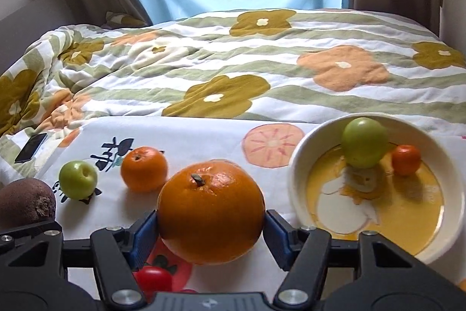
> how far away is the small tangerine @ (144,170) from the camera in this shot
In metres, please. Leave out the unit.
0.322
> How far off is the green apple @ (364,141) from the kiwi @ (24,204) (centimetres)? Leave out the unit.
30.6
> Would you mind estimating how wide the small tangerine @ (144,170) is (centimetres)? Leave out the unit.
5.7
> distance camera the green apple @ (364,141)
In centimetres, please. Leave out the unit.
26.5
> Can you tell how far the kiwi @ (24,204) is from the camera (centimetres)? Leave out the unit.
15.2
